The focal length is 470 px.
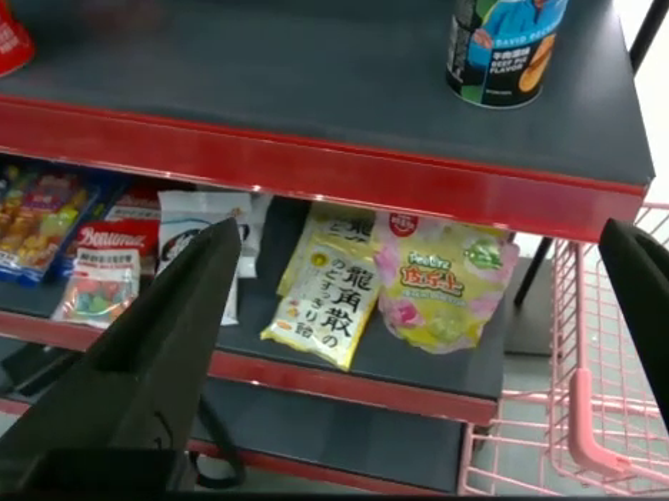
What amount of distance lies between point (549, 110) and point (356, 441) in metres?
0.83

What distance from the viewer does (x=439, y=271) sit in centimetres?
54.3

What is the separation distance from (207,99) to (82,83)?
3.52 inches

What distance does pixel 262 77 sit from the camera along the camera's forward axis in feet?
1.08

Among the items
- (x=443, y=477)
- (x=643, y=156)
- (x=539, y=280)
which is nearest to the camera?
(x=643, y=156)

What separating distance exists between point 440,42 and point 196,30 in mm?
190

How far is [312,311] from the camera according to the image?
0.66 metres

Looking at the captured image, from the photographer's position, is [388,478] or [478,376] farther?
[388,478]

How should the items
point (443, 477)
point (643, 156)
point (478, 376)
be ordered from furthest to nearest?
1. point (443, 477)
2. point (478, 376)
3. point (643, 156)

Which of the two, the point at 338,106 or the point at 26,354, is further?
the point at 26,354

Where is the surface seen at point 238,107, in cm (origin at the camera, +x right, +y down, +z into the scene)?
(-6.1, -9.2, 30.7)

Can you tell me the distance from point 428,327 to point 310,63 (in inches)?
15.10

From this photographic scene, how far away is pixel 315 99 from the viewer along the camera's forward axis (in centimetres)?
30.9

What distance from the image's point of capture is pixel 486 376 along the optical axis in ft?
2.03

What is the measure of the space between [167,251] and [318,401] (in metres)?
0.48

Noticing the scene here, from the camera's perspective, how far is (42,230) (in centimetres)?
77.3

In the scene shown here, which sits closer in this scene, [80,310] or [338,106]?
[338,106]

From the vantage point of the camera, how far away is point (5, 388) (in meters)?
1.07

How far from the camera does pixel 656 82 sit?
6.143ft

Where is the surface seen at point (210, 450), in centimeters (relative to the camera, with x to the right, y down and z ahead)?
(-25.0, 41.0, 98.2)

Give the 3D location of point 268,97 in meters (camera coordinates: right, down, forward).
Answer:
(-0.043, -0.100, 0.313)

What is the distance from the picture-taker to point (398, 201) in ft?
0.97
